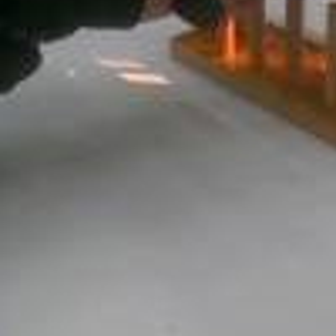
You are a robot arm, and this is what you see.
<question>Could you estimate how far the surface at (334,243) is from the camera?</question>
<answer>0.326 meters</answer>
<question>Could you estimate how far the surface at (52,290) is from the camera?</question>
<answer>0.314 meters</answer>
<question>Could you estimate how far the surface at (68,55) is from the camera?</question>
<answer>0.512 meters</answer>
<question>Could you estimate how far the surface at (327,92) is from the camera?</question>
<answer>0.399 meters</answer>
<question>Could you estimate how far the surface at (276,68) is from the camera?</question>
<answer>0.446 meters</answer>
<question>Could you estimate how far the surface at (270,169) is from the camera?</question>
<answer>0.381 meters</answer>
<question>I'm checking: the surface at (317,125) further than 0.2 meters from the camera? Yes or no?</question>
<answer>yes</answer>
